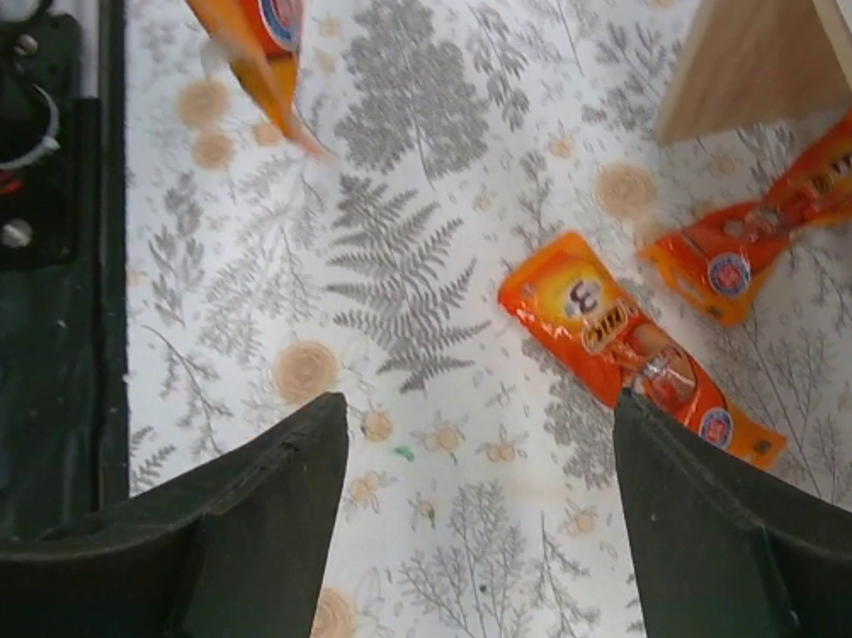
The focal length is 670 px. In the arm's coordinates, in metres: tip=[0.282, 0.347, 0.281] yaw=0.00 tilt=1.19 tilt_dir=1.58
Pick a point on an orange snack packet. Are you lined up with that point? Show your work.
Orange snack packet: pixel (563, 293)
Going straight down, the gripper lands at: (496, 491)
Error right in the image ≈ 0.041 m
Error up in the image ≈ 0.111 m
Image right, in the arm's axes = (cos(yaw), sin(yaw)) = (cos(0.00), sin(0.00)) = (1.000, 0.000)
Image up, in the arm's axes = (-sin(yaw), cos(yaw)) = (0.000, 1.000)
Move = error right × image right + error up × image up = 0.041 × (1.000, 0.000) + 0.111 × (0.000, 1.000) = (0.041, 0.111) m
New position = tip + move = (0.282, 0.347) + (0.041, 0.111) = (0.323, 0.458) m
Length of the move = √(0.041² + 0.111²) = 0.118 m
Lined up (within 0.02 m)? 0.118 ≥ 0.02, so no
